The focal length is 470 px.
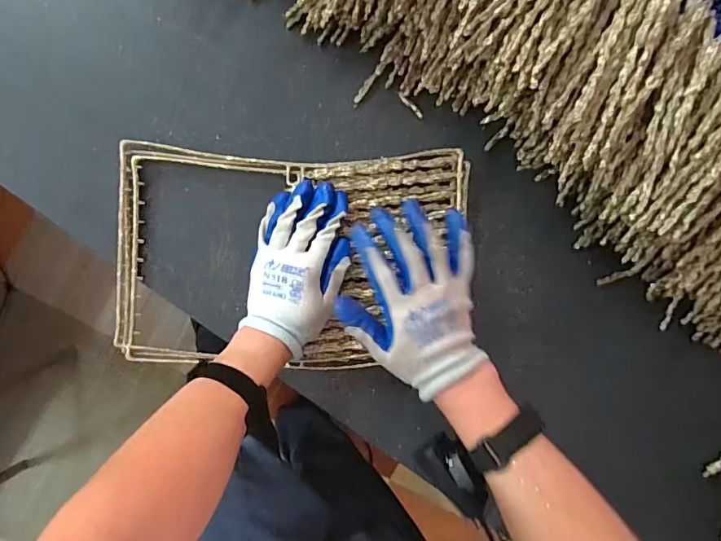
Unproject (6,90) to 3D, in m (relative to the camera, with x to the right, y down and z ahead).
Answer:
(-0.357, -0.182, 0.446)

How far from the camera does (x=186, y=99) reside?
1.588 feet

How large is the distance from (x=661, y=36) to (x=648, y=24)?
1.9cm

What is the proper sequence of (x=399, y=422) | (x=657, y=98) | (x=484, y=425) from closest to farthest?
(x=484, y=425) < (x=657, y=98) < (x=399, y=422)

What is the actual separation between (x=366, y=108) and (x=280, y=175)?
12.1cm

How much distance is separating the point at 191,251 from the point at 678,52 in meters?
0.504

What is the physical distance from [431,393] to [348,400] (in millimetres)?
140

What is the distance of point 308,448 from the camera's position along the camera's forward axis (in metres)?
1.064

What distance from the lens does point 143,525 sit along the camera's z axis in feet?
0.848

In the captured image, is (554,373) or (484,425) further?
(554,373)

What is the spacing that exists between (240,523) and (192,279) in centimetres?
30.5

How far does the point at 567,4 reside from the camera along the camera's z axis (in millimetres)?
445

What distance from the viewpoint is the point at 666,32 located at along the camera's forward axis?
17.55 inches

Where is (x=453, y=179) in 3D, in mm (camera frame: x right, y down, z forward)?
(101, -100, 525)

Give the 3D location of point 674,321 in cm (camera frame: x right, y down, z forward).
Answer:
(35.7, 5.8, 56.6)

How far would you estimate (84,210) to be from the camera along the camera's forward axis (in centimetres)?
46.1

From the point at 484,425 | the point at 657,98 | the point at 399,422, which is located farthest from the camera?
the point at 399,422

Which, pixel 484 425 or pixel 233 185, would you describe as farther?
pixel 233 185

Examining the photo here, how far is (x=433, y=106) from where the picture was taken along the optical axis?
0.521 metres

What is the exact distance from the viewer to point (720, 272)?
1.710 ft

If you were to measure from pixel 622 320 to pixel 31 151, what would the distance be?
680mm

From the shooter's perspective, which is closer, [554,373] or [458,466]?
[458,466]

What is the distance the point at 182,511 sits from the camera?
285 mm
